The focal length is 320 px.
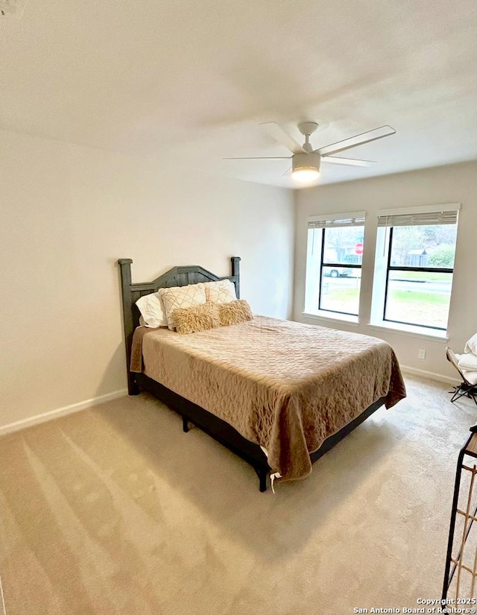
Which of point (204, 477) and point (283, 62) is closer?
point (283, 62)

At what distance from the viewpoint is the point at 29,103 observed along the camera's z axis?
6.57 feet

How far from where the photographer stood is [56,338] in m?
2.88

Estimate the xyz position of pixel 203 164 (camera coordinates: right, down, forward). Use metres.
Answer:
(-0.37, -1.54, 3.41)

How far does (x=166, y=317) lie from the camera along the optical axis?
3289 millimetres

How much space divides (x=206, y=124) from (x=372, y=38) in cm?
126

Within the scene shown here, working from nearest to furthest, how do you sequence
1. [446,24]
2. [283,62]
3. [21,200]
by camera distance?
[446,24], [283,62], [21,200]

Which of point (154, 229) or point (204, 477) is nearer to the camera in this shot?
point (204, 477)

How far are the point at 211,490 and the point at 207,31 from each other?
2471 millimetres

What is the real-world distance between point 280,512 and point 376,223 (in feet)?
11.6

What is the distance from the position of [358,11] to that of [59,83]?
1.56 metres

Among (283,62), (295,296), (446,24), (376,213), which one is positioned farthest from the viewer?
(295,296)

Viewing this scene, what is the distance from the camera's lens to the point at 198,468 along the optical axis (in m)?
2.26

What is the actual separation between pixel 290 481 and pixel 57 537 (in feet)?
4.51

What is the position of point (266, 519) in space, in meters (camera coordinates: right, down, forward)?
(0.16, 1.23, 1.83)

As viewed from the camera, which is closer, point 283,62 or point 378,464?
point 283,62

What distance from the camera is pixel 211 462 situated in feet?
7.61

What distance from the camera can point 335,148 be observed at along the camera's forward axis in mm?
2854

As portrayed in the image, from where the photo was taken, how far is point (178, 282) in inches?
143

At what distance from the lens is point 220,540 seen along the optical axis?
66.8 inches

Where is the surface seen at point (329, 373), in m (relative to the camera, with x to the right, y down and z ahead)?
(0.62, 0.45, 2.15)

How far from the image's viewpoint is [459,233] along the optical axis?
3.45 meters

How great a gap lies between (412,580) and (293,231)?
14.2ft
